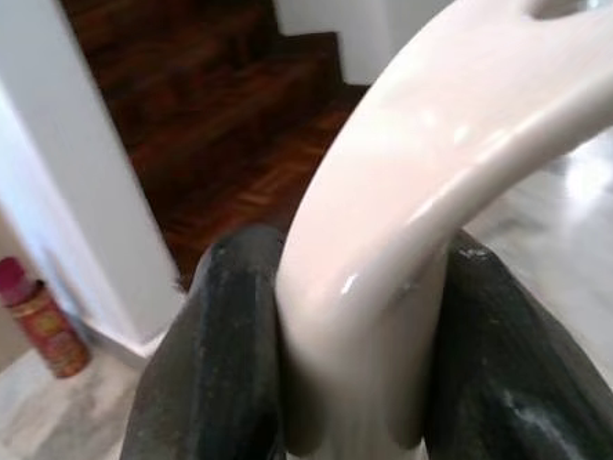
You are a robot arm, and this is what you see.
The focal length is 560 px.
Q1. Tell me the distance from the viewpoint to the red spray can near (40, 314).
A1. Looks like 118.6 centimetres.

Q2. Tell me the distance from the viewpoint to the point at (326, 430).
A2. Looks like 7.0 centimetres.

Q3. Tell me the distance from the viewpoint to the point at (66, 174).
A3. Looks like 94.9 centimetres.

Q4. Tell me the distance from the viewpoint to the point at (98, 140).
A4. Looks like 97.6 centimetres.

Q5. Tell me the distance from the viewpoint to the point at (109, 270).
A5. Looks like 104.8 centimetres.

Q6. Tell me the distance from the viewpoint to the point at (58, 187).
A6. Looks like 94.7 centimetres.

